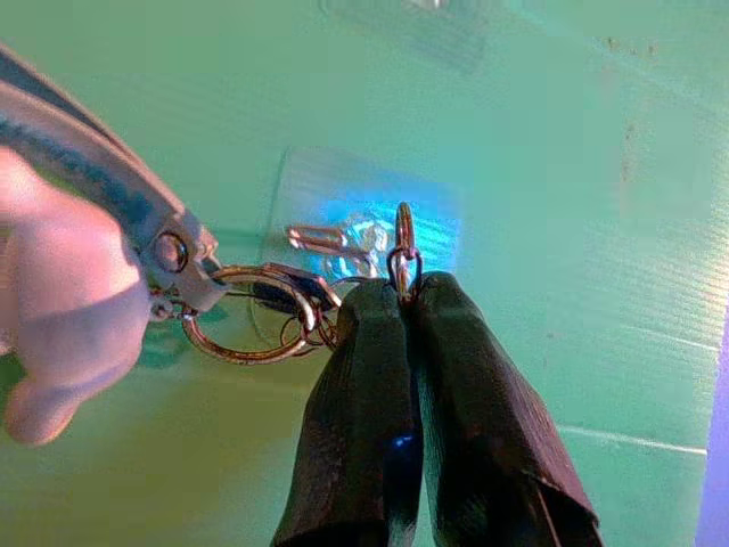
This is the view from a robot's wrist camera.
How far from the camera would you say the surface at 592,292 is, in mm? No need to be exact.
155 mm
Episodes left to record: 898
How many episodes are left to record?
898 episodes
How far back from the lens is the spot seen at 68,308, in mm? No need to be exact.
79 mm
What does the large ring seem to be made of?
It seems to be made of shiny metal.
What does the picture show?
Two dark gripper fingers are at a small ring, beside a larger ring attached to a strap and a rounded pinkish item, in front of a green surface with a clear hook on it.
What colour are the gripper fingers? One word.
Black
